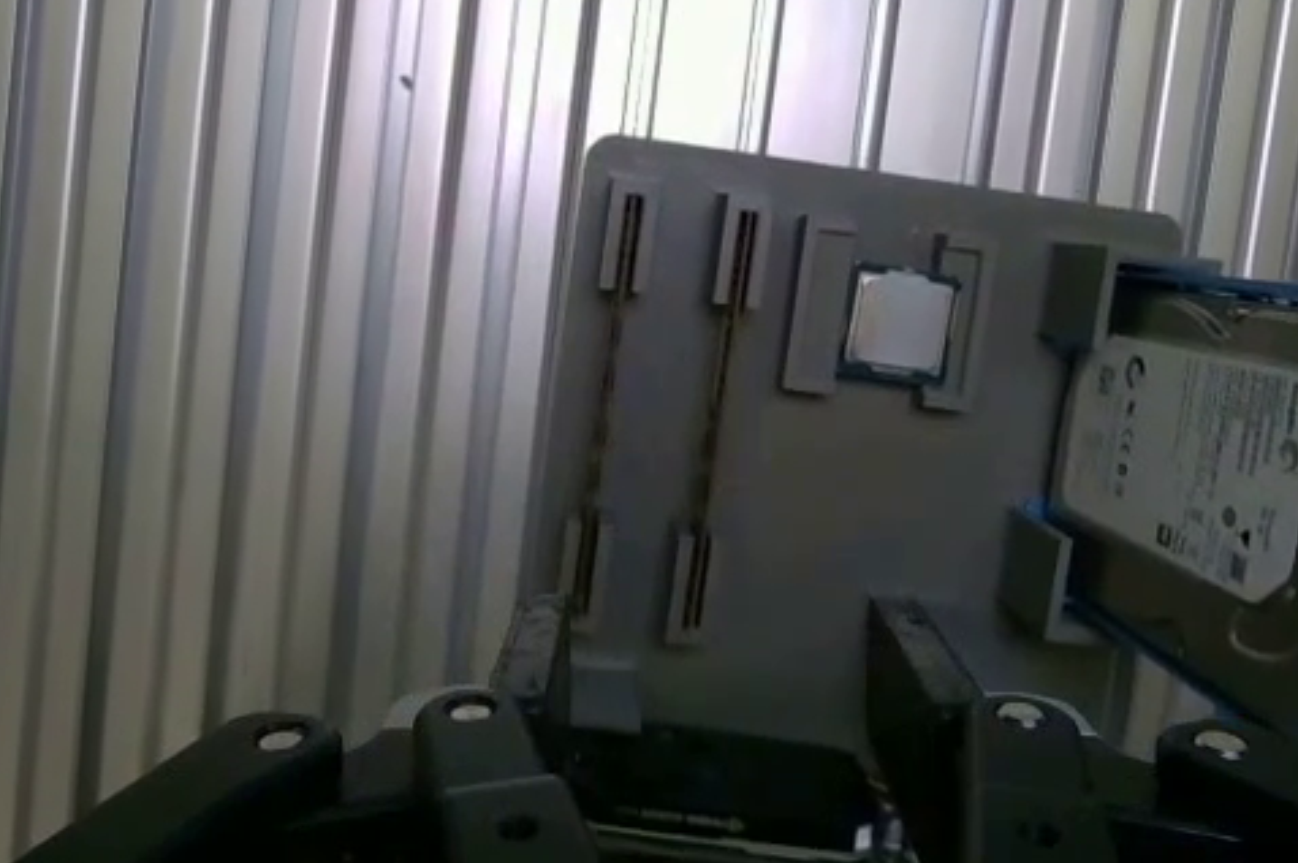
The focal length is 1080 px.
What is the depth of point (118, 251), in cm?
34.9
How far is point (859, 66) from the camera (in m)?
0.362
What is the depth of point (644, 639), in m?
0.361
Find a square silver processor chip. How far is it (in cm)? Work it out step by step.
Position in the image: (902, 308)
Edges: (891, 377), (908, 270)
Apparent size = √((908 − 891)² + (377 − 270)²) = 108 px
Actual size ≈ 3.5 cm
Depth = focal length × actual size / apparent size = 1080 × 3.5 / 108 = 35.0 cm
